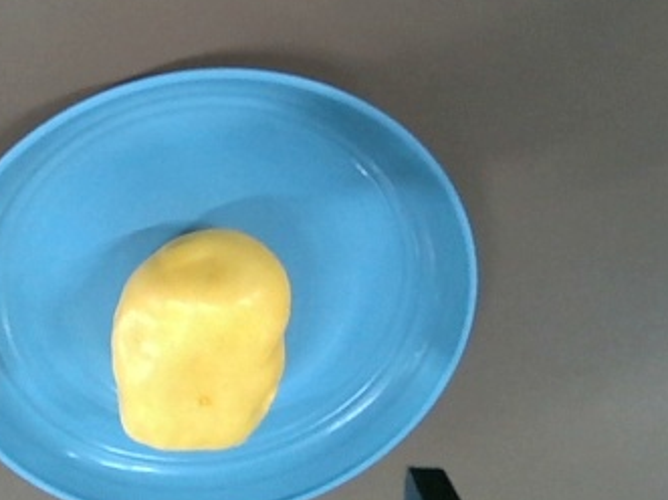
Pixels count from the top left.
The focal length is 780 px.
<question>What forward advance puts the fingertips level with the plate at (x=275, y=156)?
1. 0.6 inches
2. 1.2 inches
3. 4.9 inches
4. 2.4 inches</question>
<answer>3</answer>
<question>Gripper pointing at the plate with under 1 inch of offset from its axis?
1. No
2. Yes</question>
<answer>1</answer>
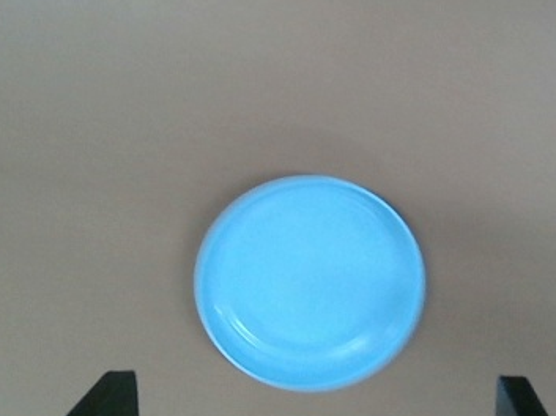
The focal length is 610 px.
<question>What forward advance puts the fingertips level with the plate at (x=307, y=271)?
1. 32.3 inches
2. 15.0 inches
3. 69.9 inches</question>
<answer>2</answer>
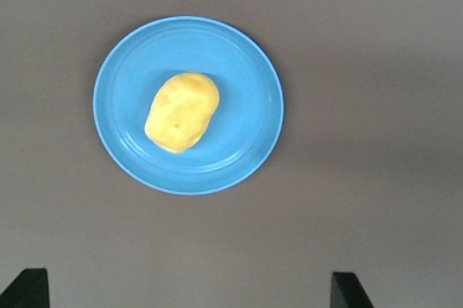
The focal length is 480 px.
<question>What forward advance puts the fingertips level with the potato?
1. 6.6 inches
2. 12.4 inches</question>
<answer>2</answer>
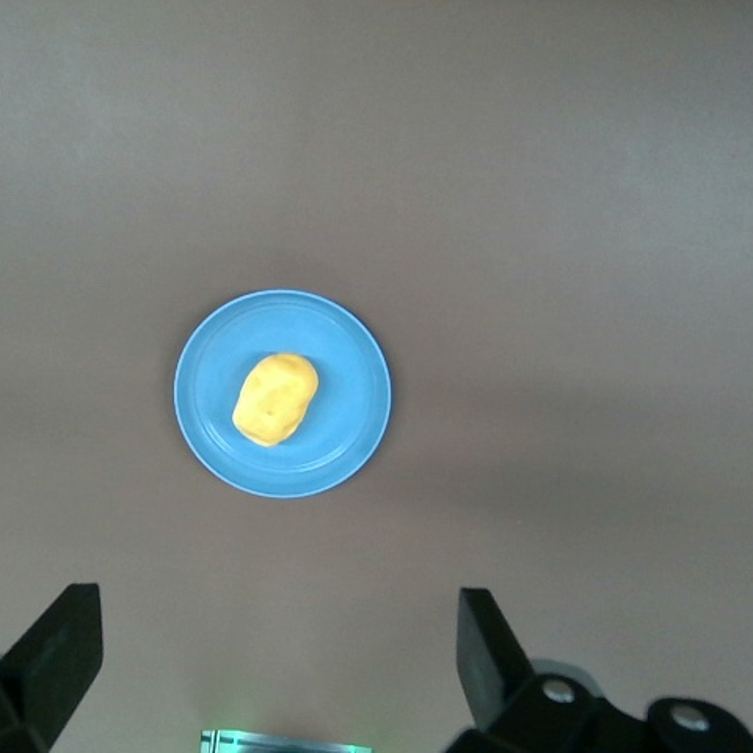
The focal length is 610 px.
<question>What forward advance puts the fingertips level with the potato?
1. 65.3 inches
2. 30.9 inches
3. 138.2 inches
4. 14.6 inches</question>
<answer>4</answer>
